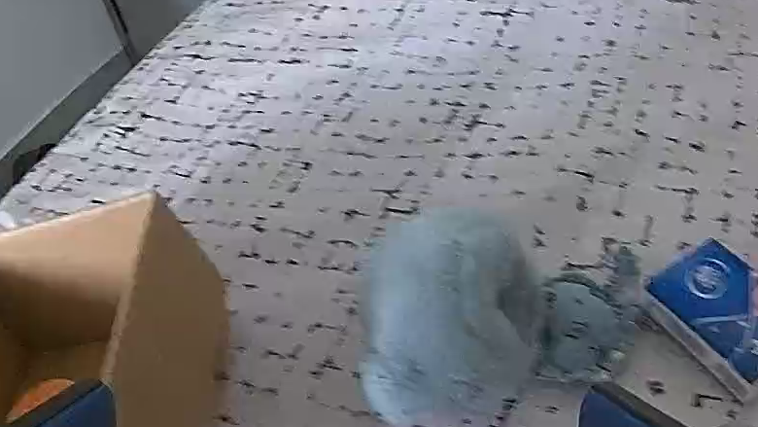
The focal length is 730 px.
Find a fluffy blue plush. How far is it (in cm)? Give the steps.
Location: (450, 304)
Opposite edges: (451, 410), (454, 209)
Apparent size = √((454 − 451)² + (410 − 209)²) = 201 px
Actual size ≈ 8.2 cm
Distance = focal length × actual size ÷ apparent size = 730 × 8.2 ÷ 201 = 29.8 cm
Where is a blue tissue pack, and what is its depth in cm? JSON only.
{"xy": [709, 300], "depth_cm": 29.1}
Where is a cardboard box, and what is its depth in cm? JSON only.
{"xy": [93, 265], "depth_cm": 39.0}
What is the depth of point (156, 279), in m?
0.330
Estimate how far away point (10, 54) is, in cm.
155.1
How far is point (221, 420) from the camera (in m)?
0.360
